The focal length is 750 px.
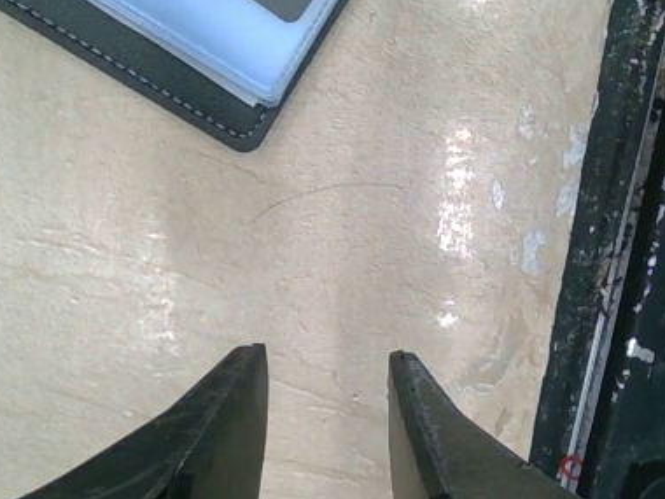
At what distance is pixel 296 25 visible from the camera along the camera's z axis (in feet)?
0.567

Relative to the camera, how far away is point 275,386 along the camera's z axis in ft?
0.712

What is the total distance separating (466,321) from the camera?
0.715ft

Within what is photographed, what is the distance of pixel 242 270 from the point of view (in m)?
0.204

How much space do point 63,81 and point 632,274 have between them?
0.542 ft

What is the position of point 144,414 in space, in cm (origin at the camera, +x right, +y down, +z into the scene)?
(-5.3, 4.6, 21.5)

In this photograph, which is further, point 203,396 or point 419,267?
point 419,267

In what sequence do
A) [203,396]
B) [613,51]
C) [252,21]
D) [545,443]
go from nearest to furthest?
[203,396]
[252,21]
[613,51]
[545,443]

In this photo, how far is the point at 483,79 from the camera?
196 mm

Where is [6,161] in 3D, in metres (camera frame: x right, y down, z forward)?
(-0.080, -0.022, 0.188)

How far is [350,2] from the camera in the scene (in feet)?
0.609

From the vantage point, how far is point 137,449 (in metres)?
0.094

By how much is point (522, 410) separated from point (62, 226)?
0.144 metres

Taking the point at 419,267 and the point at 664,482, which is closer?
the point at 419,267

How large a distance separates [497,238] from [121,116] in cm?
10.6

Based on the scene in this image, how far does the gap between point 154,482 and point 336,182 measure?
0.126 meters

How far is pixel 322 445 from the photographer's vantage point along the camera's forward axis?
225 mm

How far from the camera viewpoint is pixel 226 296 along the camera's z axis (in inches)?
8.13

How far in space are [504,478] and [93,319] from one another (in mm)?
147

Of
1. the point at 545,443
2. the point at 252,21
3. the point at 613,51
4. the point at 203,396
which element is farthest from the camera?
the point at 545,443

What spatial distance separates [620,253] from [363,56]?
9.7 cm

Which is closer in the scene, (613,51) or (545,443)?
(613,51)

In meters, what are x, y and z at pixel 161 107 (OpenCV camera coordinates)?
(-0.040, -0.033, 0.177)
